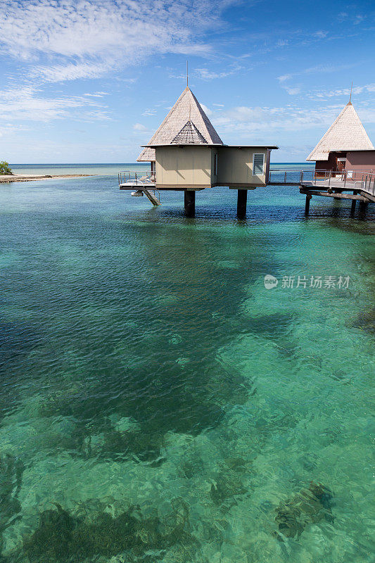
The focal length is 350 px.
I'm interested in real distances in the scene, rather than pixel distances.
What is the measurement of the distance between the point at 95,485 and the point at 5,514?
1.83 meters

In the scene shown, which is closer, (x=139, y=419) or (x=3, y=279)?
(x=139, y=419)

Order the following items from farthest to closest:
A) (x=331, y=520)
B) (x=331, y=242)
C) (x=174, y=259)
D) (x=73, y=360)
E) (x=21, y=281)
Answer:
1. (x=331, y=242)
2. (x=174, y=259)
3. (x=21, y=281)
4. (x=73, y=360)
5. (x=331, y=520)

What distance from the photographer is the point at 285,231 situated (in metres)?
35.3

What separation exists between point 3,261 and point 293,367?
21.8 m

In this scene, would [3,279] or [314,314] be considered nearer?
[314,314]

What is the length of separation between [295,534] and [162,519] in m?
2.64

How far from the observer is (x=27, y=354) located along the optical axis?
1292 cm

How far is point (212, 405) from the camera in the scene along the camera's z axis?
33.9 feet

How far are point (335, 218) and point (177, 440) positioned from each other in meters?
39.8

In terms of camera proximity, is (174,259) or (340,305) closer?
(340,305)

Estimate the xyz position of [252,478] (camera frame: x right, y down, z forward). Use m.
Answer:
(1.48, 4.51, 8.09)

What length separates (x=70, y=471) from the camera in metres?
8.26

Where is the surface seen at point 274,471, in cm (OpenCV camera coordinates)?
(204, 444, 826)

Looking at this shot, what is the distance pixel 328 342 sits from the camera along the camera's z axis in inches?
537

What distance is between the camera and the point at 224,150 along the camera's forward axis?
35531mm

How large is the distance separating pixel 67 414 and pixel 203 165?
91.7 ft

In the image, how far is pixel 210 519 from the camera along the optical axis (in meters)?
7.22

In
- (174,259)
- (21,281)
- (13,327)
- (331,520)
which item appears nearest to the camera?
(331,520)

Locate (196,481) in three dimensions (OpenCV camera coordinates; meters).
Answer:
(0.21, 4.55, 8.05)

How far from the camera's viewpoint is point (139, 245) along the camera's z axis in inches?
1156

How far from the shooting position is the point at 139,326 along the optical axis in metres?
15.0

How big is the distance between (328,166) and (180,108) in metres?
18.6
